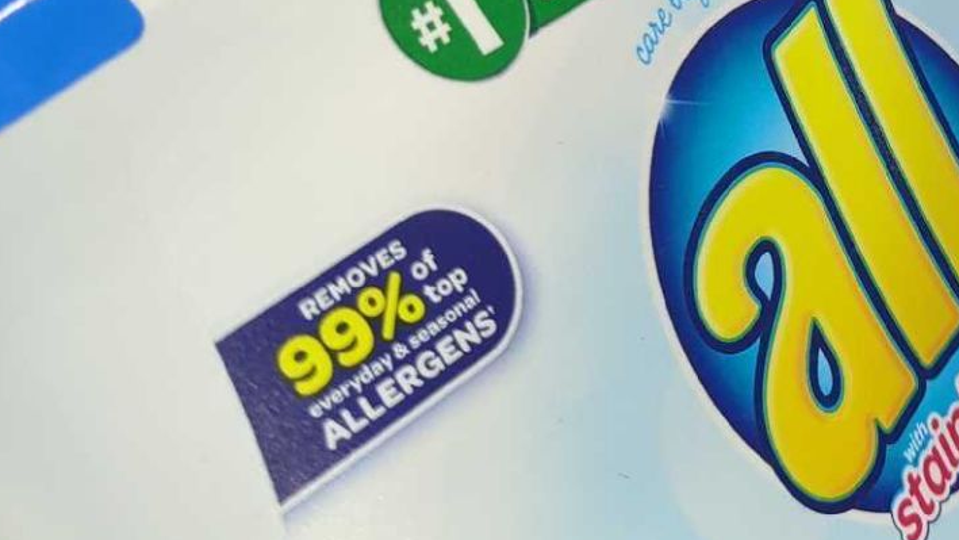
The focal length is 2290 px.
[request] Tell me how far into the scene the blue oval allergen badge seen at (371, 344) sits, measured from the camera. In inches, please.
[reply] 14.6 inches
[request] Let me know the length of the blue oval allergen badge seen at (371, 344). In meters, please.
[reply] 0.051 meters
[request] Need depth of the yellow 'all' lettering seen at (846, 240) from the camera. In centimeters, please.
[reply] 42.6 centimeters
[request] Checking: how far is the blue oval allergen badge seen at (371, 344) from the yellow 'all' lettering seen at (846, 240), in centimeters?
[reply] 9.6 centimeters
